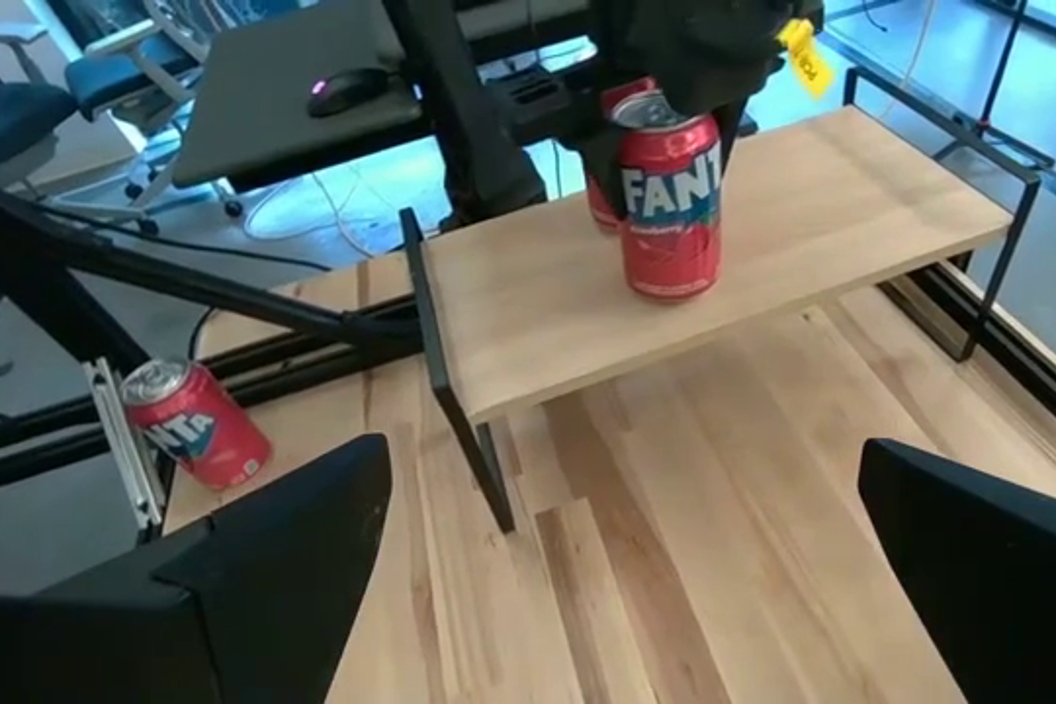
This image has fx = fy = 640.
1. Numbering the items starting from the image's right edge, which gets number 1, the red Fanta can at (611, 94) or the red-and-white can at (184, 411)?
The red Fanta can.
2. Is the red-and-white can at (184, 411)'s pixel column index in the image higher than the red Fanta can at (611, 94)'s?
No.
